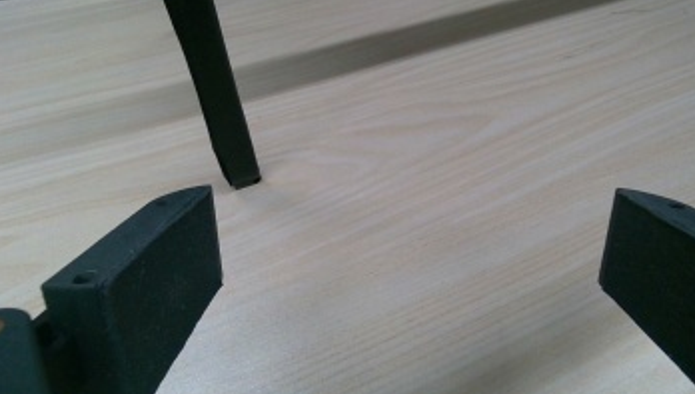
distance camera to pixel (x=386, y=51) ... 29 cm
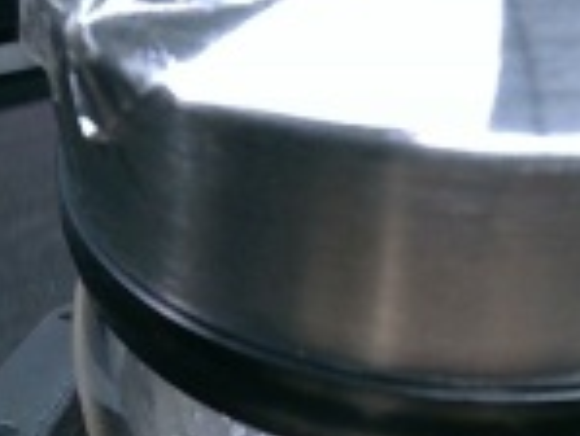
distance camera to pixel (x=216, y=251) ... 5 cm
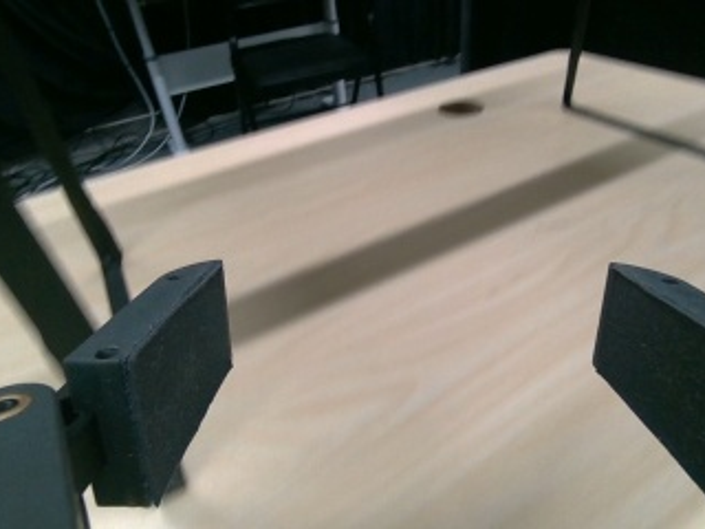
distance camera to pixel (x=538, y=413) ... 21 cm
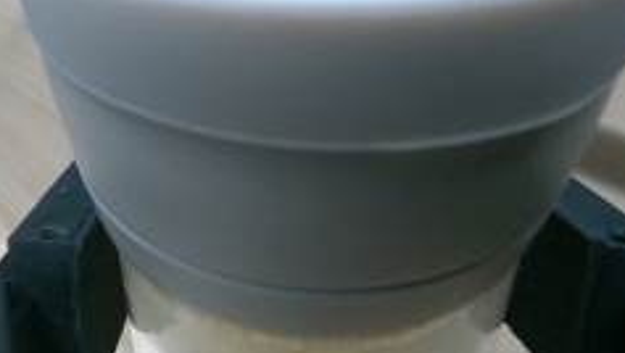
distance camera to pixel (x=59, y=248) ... 7 cm
